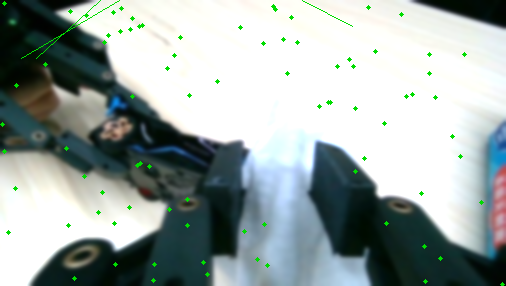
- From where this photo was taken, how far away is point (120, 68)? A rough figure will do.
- 288 millimetres
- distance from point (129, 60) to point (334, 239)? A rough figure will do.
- 303 millimetres
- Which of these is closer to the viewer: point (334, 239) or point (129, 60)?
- Point (334, 239)
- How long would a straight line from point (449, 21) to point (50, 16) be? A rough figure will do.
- 448 millimetres
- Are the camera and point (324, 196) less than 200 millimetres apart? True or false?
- True
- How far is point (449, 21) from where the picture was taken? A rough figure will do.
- 353 millimetres
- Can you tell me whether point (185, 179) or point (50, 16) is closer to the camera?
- Point (185, 179)
